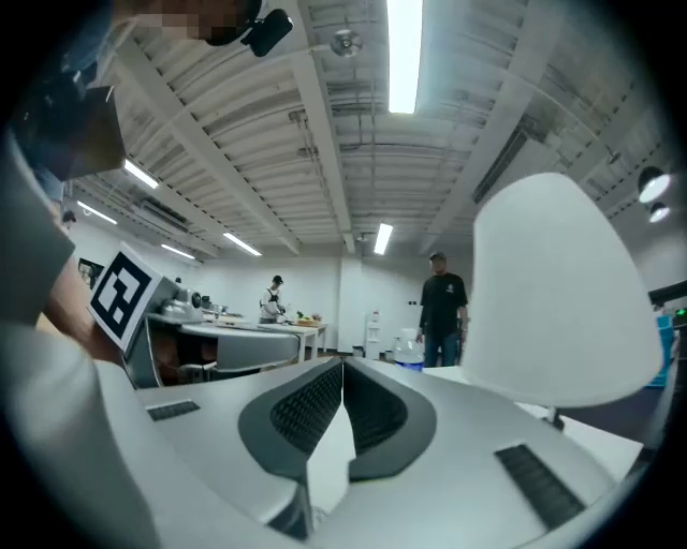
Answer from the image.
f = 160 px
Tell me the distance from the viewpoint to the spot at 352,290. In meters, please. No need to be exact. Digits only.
3.93

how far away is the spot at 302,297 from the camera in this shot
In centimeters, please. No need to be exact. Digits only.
419

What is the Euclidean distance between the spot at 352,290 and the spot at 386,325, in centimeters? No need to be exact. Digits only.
121

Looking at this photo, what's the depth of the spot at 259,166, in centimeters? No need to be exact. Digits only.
195

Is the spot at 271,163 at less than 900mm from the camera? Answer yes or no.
No.

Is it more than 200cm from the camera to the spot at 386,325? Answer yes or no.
Yes.

